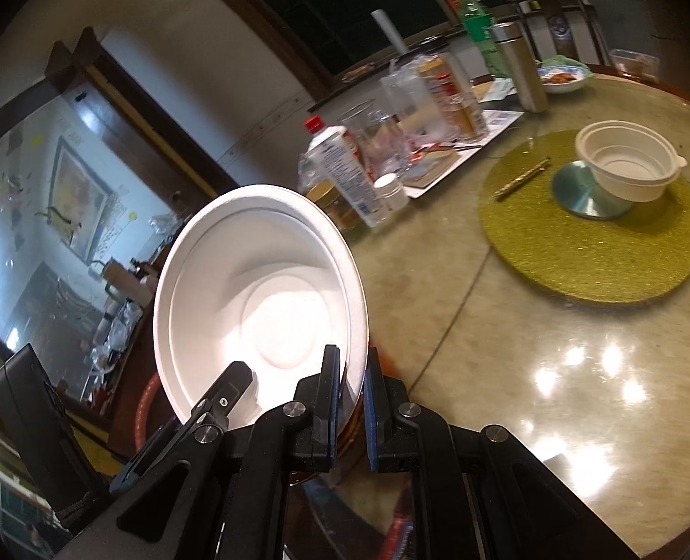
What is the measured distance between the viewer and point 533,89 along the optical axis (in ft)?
1.145

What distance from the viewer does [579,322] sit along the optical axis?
19.5 centimetres

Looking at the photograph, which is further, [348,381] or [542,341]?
[542,341]

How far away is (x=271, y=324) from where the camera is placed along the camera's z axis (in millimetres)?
179

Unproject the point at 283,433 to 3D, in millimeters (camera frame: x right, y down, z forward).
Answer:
(-17, 41, 67)

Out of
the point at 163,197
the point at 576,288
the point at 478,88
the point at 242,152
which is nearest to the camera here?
the point at 576,288

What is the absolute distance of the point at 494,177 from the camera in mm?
349

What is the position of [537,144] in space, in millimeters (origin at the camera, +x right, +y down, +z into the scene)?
(297, -214, 330)

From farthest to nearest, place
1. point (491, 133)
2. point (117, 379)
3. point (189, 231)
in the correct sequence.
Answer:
1. point (117, 379)
2. point (491, 133)
3. point (189, 231)

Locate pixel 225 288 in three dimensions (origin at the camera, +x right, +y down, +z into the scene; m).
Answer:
(-0.082, 0.005, 0.183)

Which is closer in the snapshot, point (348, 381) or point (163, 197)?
point (348, 381)

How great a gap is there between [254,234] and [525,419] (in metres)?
0.252

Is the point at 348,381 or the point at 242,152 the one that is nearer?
the point at 348,381

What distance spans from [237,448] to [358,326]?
0.200 ft

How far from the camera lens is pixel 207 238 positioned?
165 millimetres

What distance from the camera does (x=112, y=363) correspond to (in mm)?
781

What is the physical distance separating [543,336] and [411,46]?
1.546 metres

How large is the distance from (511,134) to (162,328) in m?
0.575

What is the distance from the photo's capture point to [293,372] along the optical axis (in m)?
0.167

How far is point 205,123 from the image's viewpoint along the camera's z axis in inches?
57.31

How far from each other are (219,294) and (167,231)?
4.081 feet

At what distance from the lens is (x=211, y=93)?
1302mm

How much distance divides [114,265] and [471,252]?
47.19 inches
